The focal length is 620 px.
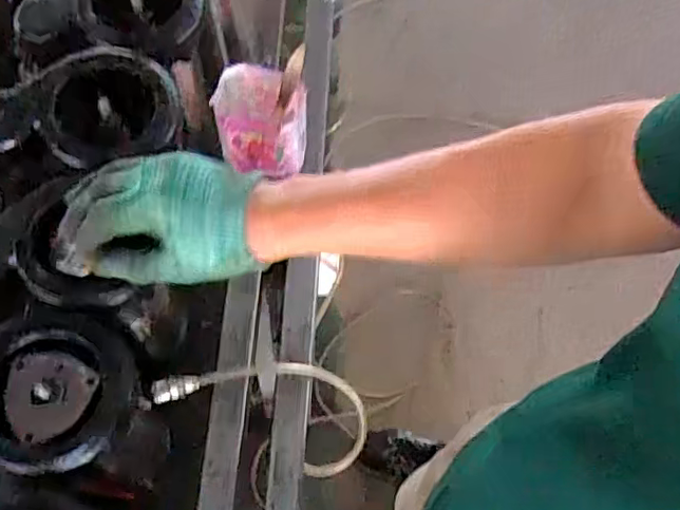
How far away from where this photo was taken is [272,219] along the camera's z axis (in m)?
0.443

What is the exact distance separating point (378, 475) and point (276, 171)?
78.9 centimetres

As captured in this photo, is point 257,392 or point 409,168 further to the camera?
point 257,392

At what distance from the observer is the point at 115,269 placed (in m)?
0.440

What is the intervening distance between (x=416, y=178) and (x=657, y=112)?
14.8 cm

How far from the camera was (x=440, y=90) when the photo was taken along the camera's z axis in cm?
145.3

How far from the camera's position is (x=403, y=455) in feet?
4.174

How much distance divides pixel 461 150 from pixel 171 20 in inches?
13.09

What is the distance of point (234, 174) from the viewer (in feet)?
1.535

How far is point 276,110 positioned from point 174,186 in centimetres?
29.8

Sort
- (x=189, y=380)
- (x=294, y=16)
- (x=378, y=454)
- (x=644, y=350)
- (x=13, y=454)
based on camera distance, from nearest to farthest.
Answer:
(x=644, y=350), (x=13, y=454), (x=189, y=380), (x=294, y=16), (x=378, y=454)

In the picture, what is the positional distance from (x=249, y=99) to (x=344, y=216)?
11.92 inches

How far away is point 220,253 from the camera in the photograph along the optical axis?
43.9 centimetres

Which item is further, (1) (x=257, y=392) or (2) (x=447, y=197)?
(1) (x=257, y=392)

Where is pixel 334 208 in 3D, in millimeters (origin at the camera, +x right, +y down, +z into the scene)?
(-4, -31, 445)

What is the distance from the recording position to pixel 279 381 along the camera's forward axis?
620 mm

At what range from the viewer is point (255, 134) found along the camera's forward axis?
0.650 metres

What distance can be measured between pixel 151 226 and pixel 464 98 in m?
1.178

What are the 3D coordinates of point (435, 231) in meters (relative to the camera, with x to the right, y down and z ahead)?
(0.067, -0.014, 0.444)

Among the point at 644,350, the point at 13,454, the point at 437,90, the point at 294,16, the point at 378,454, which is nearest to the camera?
the point at 644,350

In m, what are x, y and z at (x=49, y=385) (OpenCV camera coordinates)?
(-0.208, 0.094, 0.424)

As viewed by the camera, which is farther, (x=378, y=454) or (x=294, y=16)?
(x=378, y=454)

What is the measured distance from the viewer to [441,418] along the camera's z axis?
1.401 metres
